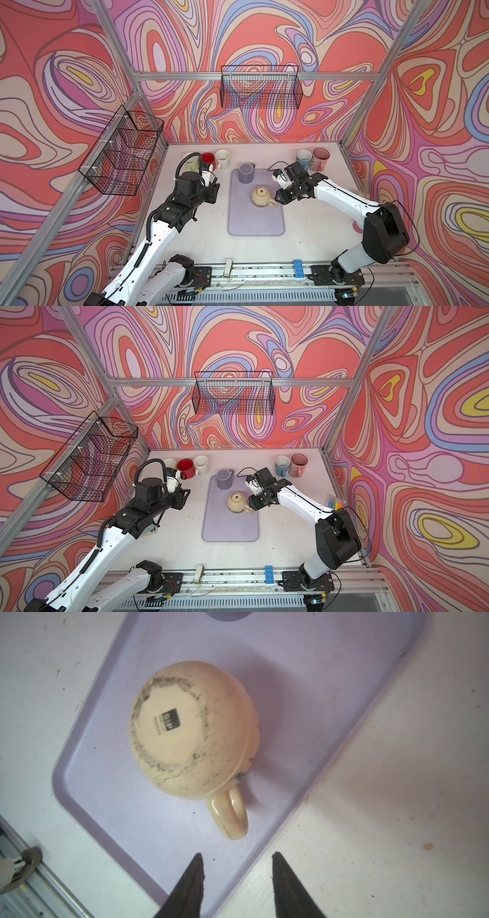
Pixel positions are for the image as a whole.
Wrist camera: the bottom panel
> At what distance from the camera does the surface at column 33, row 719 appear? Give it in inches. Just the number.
9.8
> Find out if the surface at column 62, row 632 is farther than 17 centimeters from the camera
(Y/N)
Y
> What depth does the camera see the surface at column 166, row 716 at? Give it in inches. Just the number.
4.1
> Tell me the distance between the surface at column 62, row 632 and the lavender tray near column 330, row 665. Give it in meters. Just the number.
0.342
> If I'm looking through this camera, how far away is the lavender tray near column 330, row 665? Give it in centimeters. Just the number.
16.2
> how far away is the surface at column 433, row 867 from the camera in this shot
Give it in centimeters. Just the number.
15.4
